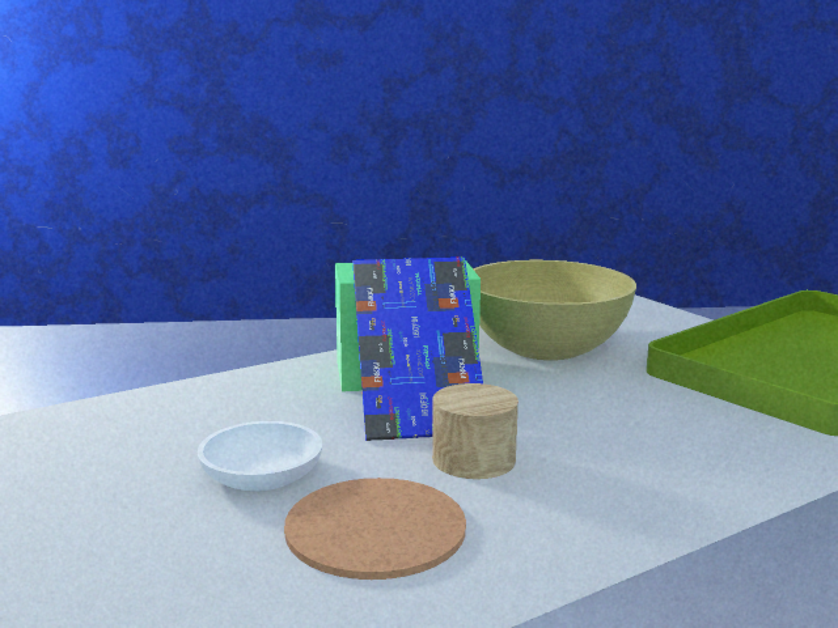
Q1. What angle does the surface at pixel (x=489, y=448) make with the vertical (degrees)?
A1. roughly 0°

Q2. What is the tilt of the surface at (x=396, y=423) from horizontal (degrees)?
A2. roughly 44°

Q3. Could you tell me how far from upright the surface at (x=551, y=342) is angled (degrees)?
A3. roughly 34°

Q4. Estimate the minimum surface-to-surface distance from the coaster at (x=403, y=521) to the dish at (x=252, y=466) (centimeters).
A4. roughly 1.2cm

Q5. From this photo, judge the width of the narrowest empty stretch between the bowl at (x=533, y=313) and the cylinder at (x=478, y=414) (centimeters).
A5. roughly 11.6cm

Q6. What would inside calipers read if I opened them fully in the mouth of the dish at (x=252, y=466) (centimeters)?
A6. roughly 6.0cm

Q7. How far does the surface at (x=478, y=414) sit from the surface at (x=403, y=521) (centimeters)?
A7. roughly 7.4cm

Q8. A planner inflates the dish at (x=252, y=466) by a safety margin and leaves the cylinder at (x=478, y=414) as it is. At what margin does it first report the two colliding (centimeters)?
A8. roughly 6.1cm

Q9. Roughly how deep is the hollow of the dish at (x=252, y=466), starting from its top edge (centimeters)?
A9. roughly 1.2cm

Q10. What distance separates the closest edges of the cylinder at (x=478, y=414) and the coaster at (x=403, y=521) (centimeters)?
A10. roughly 2.3cm

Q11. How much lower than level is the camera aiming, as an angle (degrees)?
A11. roughly 17°

